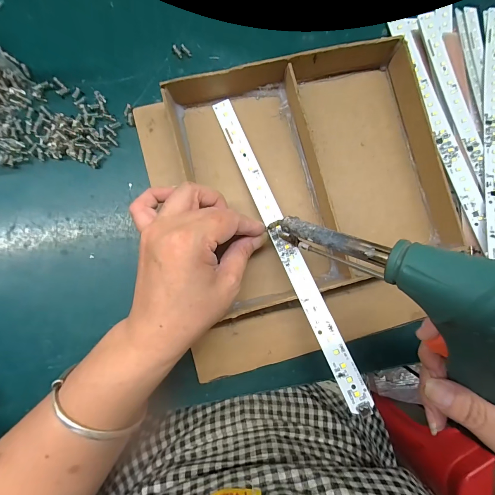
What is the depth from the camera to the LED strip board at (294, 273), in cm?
23.9
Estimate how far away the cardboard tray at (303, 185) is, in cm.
25.8
